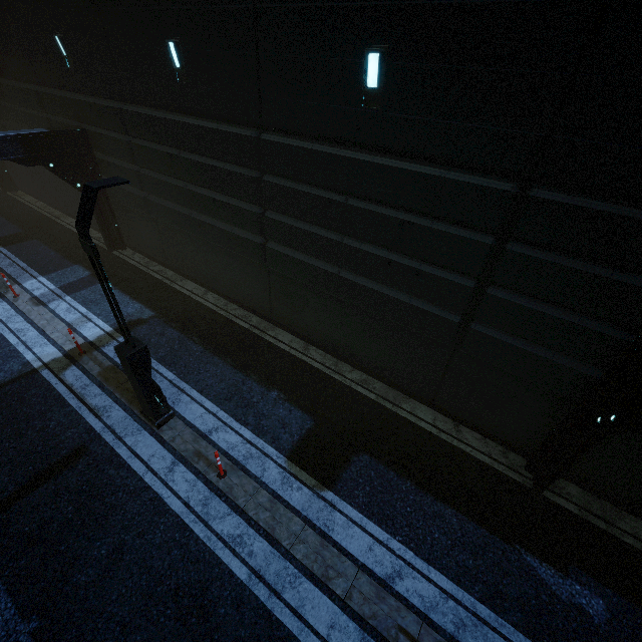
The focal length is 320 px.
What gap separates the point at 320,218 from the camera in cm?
789

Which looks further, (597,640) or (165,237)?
(165,237)

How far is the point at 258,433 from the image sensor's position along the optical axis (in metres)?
8.05

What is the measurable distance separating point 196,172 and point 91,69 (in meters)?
5.36

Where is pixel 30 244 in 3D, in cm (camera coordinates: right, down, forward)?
(-1353, -358, 1496)

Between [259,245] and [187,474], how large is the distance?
6.35 metres

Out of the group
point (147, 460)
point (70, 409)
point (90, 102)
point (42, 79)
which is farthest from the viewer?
point (42, 79)

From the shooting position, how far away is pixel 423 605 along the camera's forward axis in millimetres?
5668

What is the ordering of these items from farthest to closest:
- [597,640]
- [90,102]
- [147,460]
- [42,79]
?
[42,79] > [90,102] > [147,460] > [597,640]

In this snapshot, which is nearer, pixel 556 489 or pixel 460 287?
pixel 460 287

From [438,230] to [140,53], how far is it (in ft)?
31.5

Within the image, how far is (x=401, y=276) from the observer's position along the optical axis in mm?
7367

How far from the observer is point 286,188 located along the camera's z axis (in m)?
8.04

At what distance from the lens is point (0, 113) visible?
16.1m

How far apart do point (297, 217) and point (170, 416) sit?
6.03 metres

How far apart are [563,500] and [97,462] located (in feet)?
34.5

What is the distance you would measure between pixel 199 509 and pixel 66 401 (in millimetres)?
4895

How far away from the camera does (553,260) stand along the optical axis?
18.1 feet

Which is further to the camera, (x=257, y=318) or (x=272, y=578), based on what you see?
(x=257, y=318)

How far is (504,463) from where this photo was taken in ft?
25.6

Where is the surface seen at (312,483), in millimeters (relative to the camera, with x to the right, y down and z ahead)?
(-191, 3627, 7188)

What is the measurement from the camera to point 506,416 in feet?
25.7

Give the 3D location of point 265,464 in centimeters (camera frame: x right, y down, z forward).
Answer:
(-129, 334, 745)
